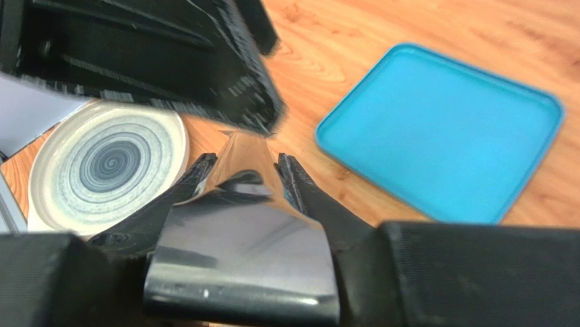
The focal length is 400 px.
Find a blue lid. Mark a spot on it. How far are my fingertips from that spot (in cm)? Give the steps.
Where the fingertips would meet: at (243, 166), depth ~ 14.9 cm
Blue lid: at (442, 130), depth ~ 40.6 cm
Ahead = object depth - fingertip depth = 40.6 - 14.9 = 25.7 cm
Right of the fingertips ~ 20.4 cm
Down from the fingertips ~ -0.7 cm
Straight-line distance = sqrt(ahead**2 + right**2 + down**2) = sqrt(25.7**2 + 20.4**2 + (-0.7)**2) = 32.8 cm
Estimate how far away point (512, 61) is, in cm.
44.5
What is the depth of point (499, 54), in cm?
45.5
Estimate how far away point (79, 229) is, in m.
0.41
